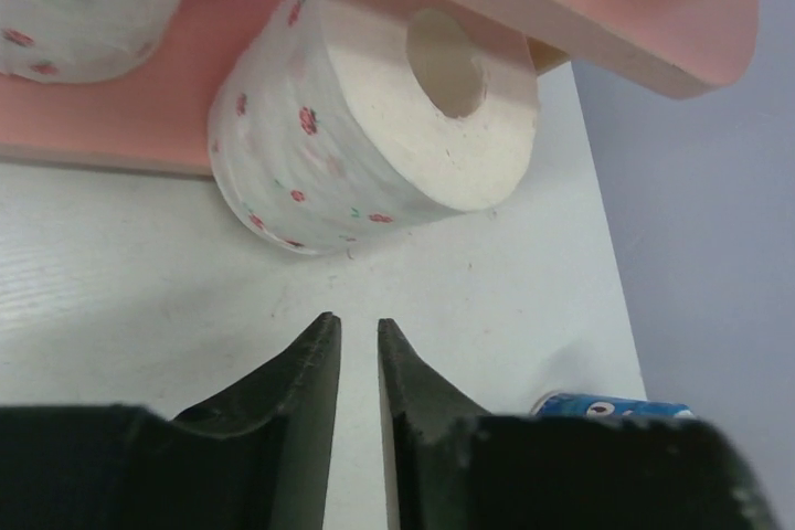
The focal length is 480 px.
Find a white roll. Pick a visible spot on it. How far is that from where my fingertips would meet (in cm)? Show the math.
Where the fingertips would meet: pixel (357, 325), depth ≈ 14.9 cm
White roll: pixel (371, 126), depth ≈ 15.1 cm
Forward = object depth - fingertip depth = 15.1 - 14.9 = 0.2 cm
Right of the fingertips ≈ 0.4 cm
Down from the fingertips ≈ -6.3 cm
Total distance = √(forward² + right² + down²) = √(0.2² + 0.4² + (-6.3)²) = 6.3 cm
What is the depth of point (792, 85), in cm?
40.7
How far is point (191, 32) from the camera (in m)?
0.234
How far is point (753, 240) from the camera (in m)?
0.451
